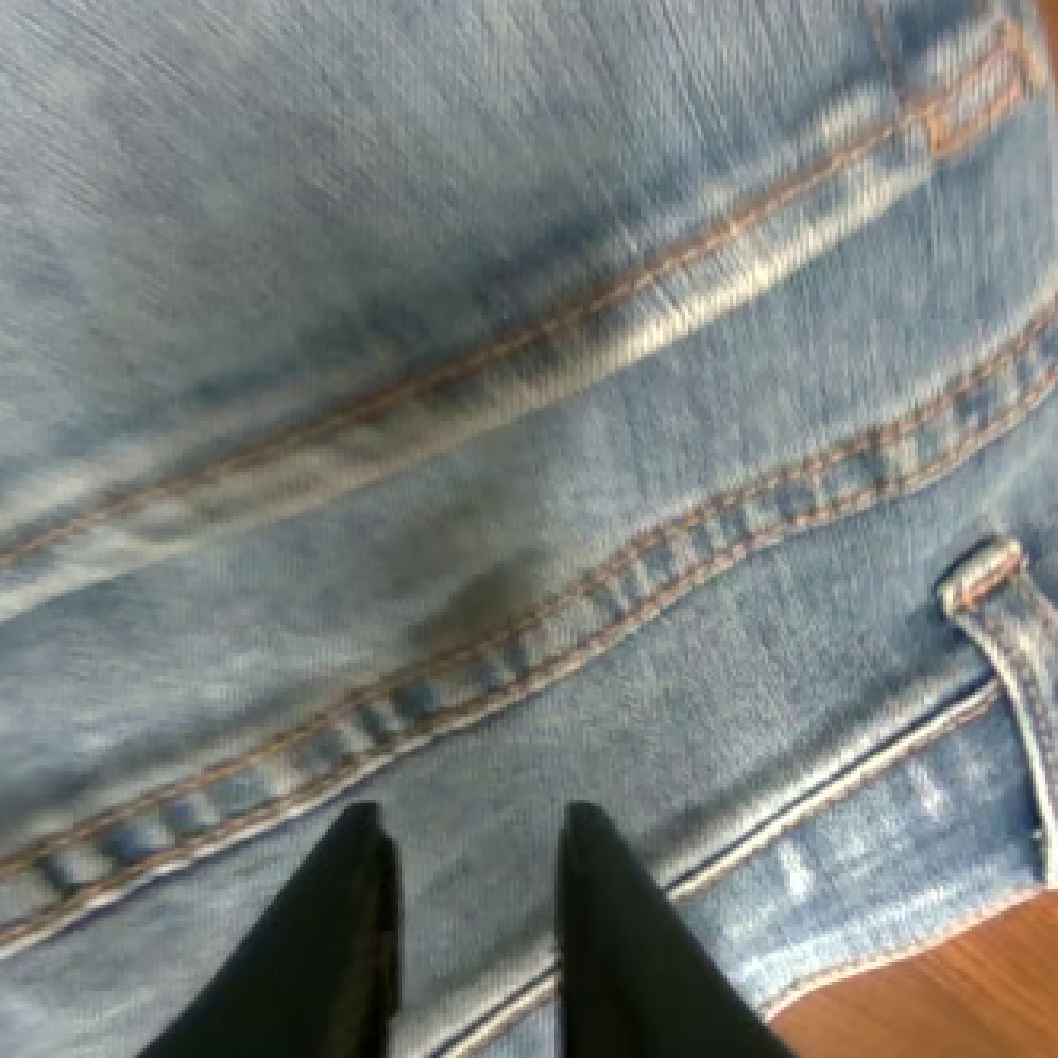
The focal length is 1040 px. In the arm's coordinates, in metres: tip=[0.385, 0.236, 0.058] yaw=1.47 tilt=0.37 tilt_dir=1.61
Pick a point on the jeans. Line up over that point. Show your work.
Jeans: pixel (266, 361)
Going straight down, the gripper lands at: (311, 536)
Gap right in the image: about -0.005 m
Gap up in the image: about 0.029 m
Image right, in the arm's axes = (cos(yaw), sin(yaw)) = (cos(1.47), sin(1.47)) = (0.101, 0.995)
Image up, in the arm's axes = (-sin(yaw), cos(yaw)) = (-0.995, 0.101)
Move = gap right * image right + gap up * image up = -0.005 * (0.101, 0.995) + 0.029 * (-0.995, 0.101) = (-0.029, -0.002) m
Goal = tip + move = (0.385, 0.236) + (-0.029, -0.002) = (0.356, 0.234) m
Length of the move = sqrt((-0.029)^2 + (-0.002)^2) = 0.029 m
Lined up before the move (within 0.02 m)? 0.029 >= 0.02, so no
